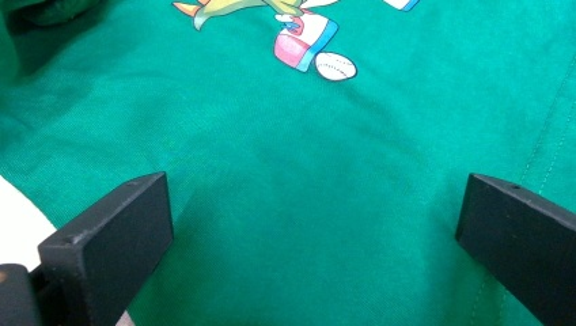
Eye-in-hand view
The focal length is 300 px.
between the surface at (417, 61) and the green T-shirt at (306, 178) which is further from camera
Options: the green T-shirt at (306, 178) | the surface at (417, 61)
the surface at (417, 61)
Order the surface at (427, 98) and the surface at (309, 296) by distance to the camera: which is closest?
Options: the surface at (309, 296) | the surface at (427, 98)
the surface at (309, 296)
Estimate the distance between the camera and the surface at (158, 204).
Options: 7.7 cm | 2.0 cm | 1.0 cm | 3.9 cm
7.7 cm
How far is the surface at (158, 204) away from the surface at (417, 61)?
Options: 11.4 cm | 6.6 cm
11.4 cm
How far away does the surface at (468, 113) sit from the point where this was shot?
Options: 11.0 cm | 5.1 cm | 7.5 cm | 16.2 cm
11.0 cm
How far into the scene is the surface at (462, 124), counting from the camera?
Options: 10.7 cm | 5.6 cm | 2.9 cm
10.7 cm
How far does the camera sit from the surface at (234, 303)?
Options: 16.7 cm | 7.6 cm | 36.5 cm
7.6 cm
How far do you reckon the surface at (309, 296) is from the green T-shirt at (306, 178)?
3.4 cm
